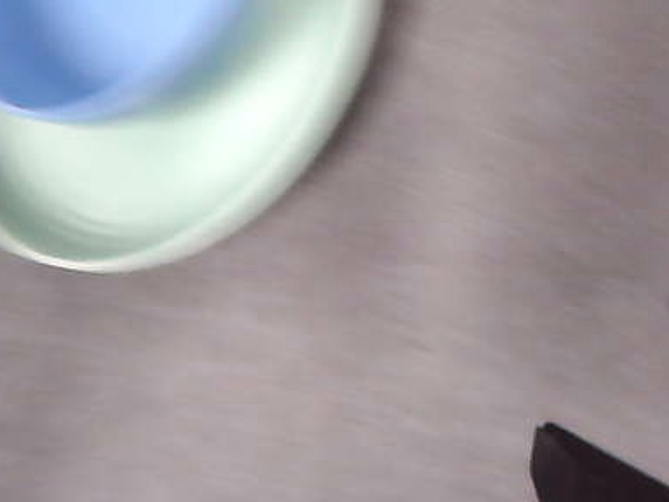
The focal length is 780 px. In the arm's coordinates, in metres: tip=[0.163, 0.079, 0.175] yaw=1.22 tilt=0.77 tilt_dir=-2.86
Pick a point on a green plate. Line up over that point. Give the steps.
Green plate: at (128, 194)
Where the gripper would land: (477, 450)
Gap right in the image ≈ -0.130 m
Gap up in the image ≈ 0.098 m
Image right, in the arm's axes = (cos(yaw), sin(yaw)) = (cos(1.22), sin(1.22)) = (0.344, 0.939)
Image up, in the arm's axes = (-sin(yaw), cos(yaw)) = (-0.939, 0.344)
Move = gap right * image right + gap up * image up = -0.130 * (0.344, 0.939) + 0.098 * (-0.939, 0.344) = (-0.137, -0.088) m
Target = tip + move = (0.163, 0.079) + (-0.137, -0.088) = (0.026, -0.009) m
Distance to move = sqrt((-0.137)^2 + (-0.088)^2) = 0.163 m
Lined up before the move (within 0.02 m)? 0.163 >= 0.02, so no
